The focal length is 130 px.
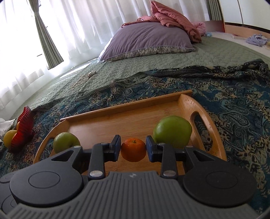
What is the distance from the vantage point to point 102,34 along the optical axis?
137.8cm

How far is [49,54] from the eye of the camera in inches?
50.48

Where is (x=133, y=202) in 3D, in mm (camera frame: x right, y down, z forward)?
(0, 37, 39)

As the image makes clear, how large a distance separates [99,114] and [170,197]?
1.004 ft

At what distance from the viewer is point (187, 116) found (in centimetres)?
23.2

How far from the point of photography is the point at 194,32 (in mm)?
691

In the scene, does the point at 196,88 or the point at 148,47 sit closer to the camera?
the point at 196,88

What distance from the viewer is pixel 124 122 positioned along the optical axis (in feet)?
0.939

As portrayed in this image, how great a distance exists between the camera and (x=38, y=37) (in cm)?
113.2

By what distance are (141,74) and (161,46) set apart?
13.62 inches

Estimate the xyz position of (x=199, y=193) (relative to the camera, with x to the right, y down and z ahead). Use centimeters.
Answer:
(2.8, 3.7, 3.9)

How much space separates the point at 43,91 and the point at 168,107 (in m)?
1.263

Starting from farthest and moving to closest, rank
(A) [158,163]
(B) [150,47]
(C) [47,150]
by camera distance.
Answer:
1. (B) [150,47]
2. (C) [47,150]
3. (A) [158,163]

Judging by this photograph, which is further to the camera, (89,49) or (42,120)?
(89,49)

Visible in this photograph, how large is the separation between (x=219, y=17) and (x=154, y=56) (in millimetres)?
1244

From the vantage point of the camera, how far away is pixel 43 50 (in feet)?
3.968

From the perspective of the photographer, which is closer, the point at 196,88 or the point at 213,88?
the point at 213,88

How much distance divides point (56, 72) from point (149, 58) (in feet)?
4.883

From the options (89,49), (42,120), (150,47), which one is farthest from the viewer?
(89,49)

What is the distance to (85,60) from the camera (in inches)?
62.08

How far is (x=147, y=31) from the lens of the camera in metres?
0.749

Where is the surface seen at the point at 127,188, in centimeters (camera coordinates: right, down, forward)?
(-0.3, 3.5, 4.7)

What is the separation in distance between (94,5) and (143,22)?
856mm
